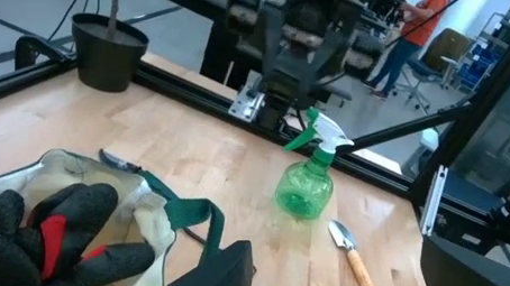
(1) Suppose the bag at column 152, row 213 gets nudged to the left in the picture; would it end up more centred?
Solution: no
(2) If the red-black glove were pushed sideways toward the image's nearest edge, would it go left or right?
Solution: left
